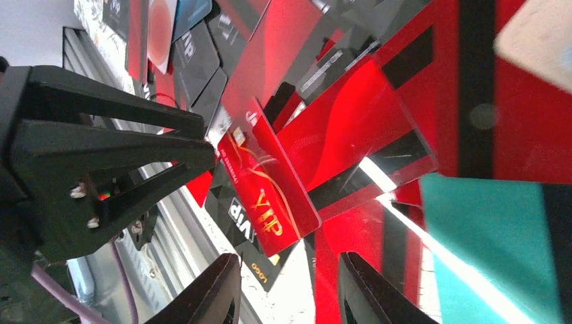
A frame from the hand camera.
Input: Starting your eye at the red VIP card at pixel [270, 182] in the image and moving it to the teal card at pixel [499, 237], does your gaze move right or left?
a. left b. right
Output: b
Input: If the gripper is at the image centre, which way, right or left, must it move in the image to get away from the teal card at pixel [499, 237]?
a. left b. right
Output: a
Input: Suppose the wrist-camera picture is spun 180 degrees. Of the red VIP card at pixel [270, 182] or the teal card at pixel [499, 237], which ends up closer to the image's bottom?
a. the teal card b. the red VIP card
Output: b
